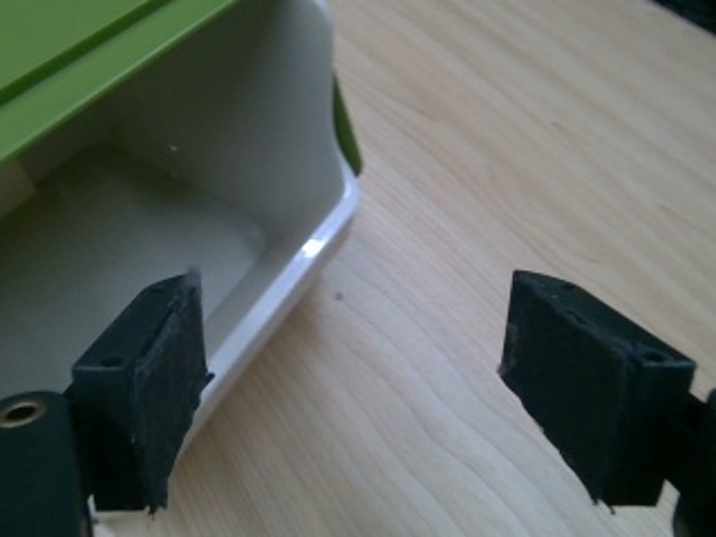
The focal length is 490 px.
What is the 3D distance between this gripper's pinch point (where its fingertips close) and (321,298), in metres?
0.107

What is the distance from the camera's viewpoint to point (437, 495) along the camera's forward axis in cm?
18.2

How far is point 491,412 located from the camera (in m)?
0.202

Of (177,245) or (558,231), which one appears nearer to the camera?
(177,245)

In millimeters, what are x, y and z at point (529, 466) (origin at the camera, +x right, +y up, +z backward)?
(65, -76, -193)

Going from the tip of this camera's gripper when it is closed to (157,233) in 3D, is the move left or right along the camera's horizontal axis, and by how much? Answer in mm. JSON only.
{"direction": "left", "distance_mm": 93}

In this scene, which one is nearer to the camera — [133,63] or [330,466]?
[133,63]

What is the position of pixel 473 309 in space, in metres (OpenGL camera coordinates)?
(0.052, -0.019, -0.227)

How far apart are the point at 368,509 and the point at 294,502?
27mm

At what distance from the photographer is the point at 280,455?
18.1 centimetres

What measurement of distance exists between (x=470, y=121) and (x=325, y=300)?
0.503ft

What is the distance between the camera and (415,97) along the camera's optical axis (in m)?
0.303

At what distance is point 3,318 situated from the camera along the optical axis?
189 mm

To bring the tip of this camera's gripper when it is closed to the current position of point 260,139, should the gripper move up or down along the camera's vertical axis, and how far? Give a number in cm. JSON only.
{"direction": "up", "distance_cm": 5.8}

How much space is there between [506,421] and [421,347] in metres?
0.044

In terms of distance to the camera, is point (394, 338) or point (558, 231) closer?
point (394, 338)

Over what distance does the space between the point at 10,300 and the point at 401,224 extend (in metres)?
0.182

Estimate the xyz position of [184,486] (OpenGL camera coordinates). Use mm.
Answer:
(-62, -79, -170)

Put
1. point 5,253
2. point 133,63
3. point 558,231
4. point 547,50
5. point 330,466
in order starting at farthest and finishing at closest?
point 547,50 > point 558,231 > point 5,253 > point 330,466 > point 133,63

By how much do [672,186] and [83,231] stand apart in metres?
0.314

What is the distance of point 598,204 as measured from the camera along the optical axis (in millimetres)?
274

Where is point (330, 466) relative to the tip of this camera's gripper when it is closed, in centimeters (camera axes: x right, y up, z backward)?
(-0.9, -6.8, -6.9)

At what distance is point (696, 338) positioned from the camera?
0.236 meters

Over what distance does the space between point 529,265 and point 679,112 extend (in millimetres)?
175

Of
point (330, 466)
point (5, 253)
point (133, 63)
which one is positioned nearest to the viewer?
point (133, 63)

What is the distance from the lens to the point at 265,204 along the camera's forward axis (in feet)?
0.714

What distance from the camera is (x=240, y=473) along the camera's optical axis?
17.5 centimetres
